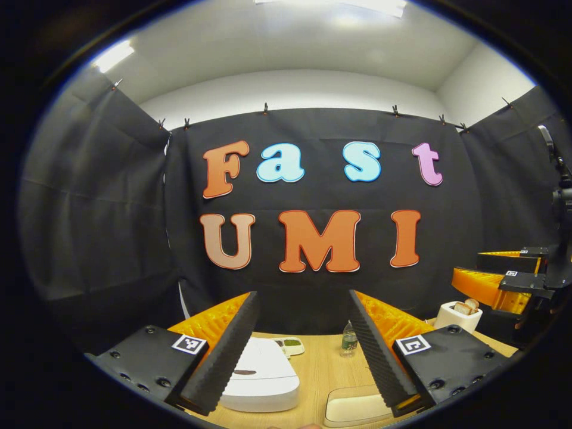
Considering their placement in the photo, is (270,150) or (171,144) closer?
(270,150)

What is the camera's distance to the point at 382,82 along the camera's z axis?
1009mm

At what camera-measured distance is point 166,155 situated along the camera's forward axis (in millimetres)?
1050

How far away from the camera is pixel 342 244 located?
773mm

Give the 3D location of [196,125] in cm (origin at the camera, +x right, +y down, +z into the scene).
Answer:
(-62.7, -69.6, 108.3)

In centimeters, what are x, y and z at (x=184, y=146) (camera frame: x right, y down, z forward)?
(-69.3, -52.1, 108.3)

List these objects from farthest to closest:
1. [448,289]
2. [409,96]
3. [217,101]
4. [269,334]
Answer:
[217,101] → [409,96] → [269,334] → [448,289]

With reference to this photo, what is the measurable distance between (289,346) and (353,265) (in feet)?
1.659

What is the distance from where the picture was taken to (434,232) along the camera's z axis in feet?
2.182

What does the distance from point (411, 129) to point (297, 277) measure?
1054 millimetres

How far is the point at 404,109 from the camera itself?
0.936 meters

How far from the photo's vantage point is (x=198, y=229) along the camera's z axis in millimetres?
1005

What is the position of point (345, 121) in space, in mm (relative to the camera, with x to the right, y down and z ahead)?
(302, -564, 862)

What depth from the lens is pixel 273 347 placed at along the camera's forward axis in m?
0.469

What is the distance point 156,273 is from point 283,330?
735 mm

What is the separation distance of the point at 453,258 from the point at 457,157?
2.005 ft

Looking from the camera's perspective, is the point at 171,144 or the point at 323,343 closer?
the point at 323,343

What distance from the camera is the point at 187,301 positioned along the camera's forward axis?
959mm

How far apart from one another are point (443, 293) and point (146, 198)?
1594 millimetres

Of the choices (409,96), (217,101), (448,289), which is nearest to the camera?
(448,289)

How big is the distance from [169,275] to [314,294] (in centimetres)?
80.1

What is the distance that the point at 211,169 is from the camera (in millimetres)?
1007
